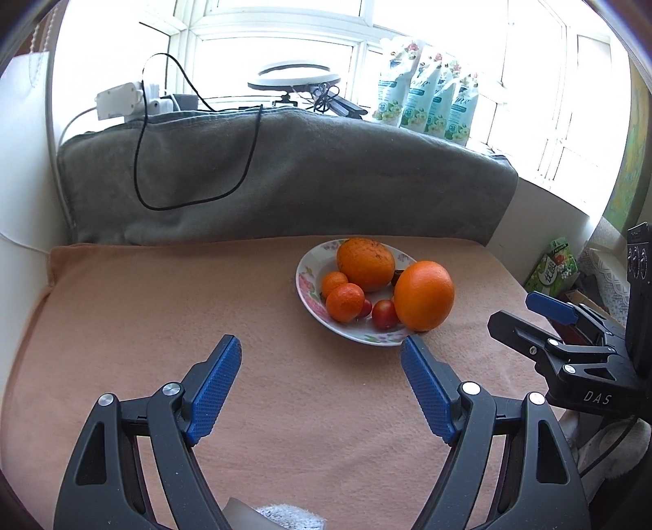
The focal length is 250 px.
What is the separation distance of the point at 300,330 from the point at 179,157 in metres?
0.254

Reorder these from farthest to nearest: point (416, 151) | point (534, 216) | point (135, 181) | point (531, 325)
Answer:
point (534, 216)
point (416, 151)
point (135, 181)
point (531, 325)

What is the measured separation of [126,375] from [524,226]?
813 mm

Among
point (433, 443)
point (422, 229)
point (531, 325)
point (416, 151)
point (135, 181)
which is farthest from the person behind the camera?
point (422, 229)

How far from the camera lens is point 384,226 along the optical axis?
1.309 ft

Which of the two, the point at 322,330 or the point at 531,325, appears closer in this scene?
the point at 531,325

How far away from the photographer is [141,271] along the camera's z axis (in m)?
0.289

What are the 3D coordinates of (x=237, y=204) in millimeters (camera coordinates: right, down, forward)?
(-108, -85, 303)

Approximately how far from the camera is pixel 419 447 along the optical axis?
0.168 meters

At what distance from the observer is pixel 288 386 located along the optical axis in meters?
0.212

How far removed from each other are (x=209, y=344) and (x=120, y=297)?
15.4 centimetres

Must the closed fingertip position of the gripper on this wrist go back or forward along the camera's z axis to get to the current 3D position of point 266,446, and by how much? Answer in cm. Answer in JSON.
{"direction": "forward", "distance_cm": 3.2}

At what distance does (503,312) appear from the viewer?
12.5cm

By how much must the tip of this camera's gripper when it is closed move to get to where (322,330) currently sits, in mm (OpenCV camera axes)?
(2, 30, 137)

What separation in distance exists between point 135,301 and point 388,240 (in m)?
0.392

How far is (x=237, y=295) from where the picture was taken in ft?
0.949

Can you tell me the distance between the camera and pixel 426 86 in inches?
15.65

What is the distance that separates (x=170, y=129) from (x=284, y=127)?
5.62 inches

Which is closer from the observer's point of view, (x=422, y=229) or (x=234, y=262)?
(x=234, y=262)

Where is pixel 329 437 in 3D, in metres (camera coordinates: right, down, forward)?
(0.006, 0.138, 0.175)

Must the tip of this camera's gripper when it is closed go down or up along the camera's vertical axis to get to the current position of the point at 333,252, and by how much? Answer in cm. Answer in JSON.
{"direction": "up", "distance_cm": 6.0}

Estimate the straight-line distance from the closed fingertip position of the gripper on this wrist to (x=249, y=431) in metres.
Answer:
0.122

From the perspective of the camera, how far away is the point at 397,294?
23.9 centimetres

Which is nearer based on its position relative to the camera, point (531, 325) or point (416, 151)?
point (531, 325)

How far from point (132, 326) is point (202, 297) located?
3.83 inches

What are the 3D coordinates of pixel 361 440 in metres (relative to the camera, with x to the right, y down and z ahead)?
(0.034, 0.142, 0.174)

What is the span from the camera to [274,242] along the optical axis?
0.360m
